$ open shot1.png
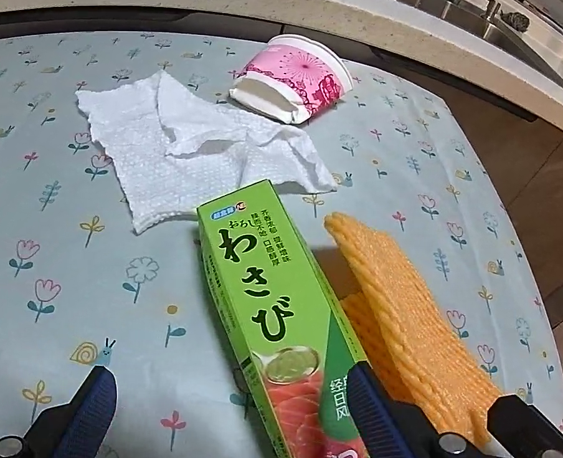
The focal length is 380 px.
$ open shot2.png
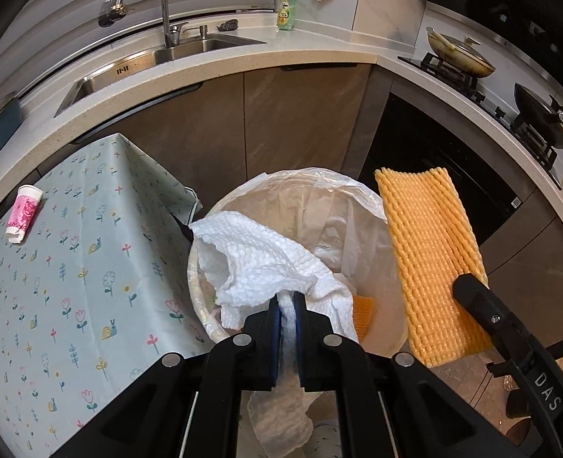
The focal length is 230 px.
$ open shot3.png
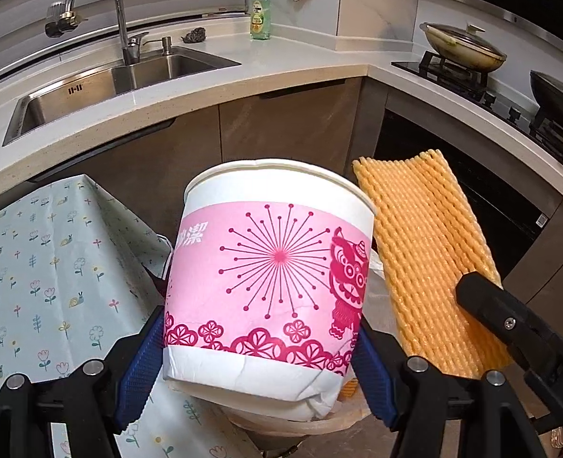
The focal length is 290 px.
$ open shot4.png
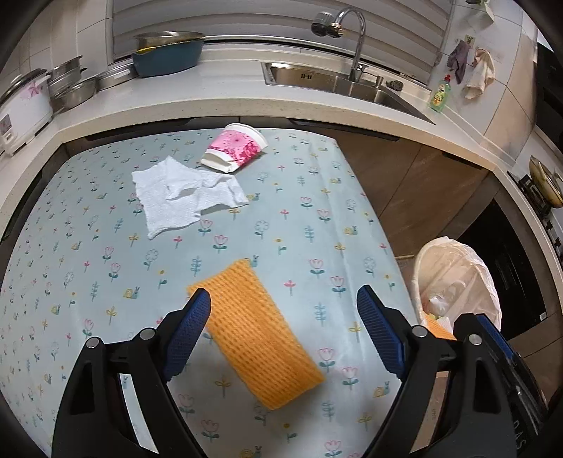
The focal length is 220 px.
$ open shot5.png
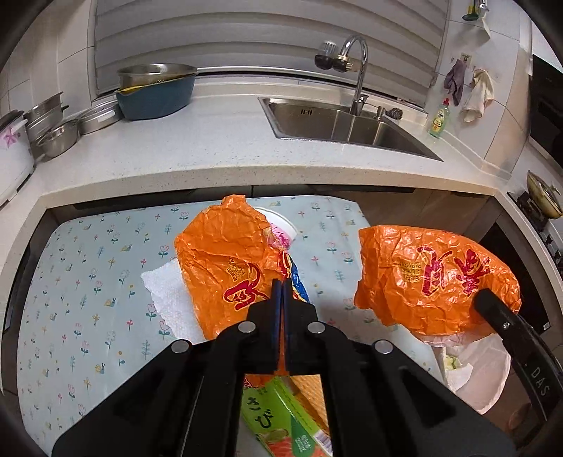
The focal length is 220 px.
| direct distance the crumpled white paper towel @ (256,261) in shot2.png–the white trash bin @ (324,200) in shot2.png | 20.5 cm |
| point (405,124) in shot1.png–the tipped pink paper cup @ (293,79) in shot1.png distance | 12.6 cm |
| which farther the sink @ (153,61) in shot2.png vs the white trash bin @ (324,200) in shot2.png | the sink |
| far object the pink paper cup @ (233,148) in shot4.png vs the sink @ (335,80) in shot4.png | the sink |
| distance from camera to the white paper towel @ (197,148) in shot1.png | 23.9 cm |
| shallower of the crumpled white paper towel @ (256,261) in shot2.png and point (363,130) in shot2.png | the crumpled white paper towel @ (256,261) in shot2.png |
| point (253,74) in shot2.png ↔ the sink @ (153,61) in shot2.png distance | 49.7 cm |
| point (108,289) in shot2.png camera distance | 17.0 cm |
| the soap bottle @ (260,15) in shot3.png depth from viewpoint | 83.3 cm |
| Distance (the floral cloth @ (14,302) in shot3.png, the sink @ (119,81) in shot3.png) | 78.4 cm |
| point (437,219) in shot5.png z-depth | 62.7 cm |
